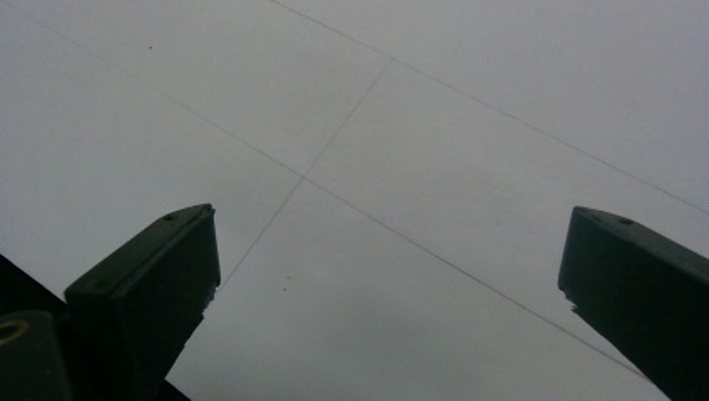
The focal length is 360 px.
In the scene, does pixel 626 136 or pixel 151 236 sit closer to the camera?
pixel 151 236

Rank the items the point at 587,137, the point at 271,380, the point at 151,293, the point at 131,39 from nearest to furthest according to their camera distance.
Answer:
the point at 151,293
the point at 271,380
the point at 587,137
the point at 131,39

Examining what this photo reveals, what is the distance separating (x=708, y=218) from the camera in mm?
184

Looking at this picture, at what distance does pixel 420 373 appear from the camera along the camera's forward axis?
157mm

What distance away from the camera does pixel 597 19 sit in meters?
0.230

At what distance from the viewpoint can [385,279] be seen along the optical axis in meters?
0.171

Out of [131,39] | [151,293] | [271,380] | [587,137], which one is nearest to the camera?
[151,293]

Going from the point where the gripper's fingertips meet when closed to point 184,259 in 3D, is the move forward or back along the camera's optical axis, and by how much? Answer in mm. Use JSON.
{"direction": "back", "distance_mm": 36}

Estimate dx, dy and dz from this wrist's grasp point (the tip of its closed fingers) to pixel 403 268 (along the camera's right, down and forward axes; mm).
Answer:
(15, 23, 60)

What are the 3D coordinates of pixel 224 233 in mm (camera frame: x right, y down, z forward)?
(-63, 16, 178)

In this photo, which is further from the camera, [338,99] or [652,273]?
[338,99]

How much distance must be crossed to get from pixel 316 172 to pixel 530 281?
117 mm

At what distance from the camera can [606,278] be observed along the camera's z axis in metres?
0.081

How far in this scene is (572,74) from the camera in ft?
0.703

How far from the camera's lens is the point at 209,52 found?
218 millimetres

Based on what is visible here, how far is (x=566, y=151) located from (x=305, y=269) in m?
0.153

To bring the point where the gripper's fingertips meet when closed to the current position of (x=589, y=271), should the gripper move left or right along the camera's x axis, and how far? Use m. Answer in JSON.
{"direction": "right", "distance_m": 0.047}

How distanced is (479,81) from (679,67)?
0.124 meters

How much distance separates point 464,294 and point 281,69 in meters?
0.160

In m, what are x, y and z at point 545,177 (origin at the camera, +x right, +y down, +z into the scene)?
(0.102, -0.012, 0.190)

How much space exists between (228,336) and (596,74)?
24.8 cm

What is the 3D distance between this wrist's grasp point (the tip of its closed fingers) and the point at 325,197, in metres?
0.077

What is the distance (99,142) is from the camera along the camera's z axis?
0.195 m

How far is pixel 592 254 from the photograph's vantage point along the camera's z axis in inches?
3.33

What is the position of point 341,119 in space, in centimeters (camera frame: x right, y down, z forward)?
(-0.6, -4.6, 20.1)

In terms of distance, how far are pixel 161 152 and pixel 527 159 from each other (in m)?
0.196
